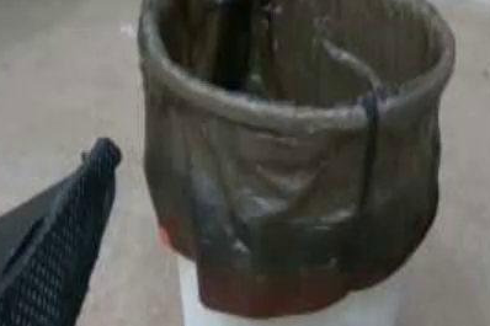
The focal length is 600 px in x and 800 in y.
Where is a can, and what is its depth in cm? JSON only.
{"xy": [289, 199], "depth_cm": 40.4}
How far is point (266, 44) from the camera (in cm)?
58.2
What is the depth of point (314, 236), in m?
0.42
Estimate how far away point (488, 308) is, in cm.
65.6
